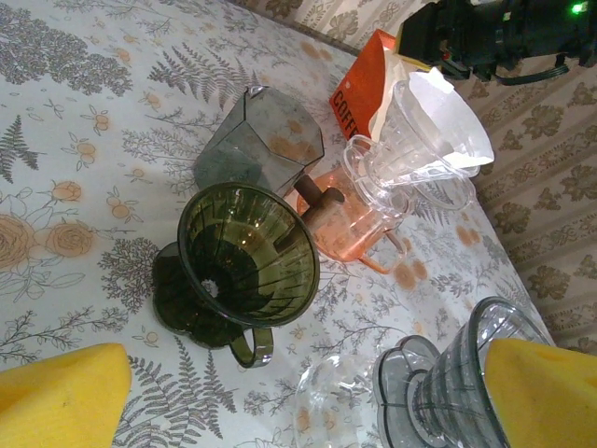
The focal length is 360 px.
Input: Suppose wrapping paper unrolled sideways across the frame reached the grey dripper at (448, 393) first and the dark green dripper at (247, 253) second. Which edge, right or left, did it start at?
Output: Right
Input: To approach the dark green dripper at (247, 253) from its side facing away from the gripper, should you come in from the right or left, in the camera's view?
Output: Left
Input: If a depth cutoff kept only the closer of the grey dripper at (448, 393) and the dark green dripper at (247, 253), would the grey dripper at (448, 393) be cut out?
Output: No
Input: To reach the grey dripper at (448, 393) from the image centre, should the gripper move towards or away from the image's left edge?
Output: Away from
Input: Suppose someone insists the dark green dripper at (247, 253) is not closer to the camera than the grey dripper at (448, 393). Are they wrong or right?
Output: Right
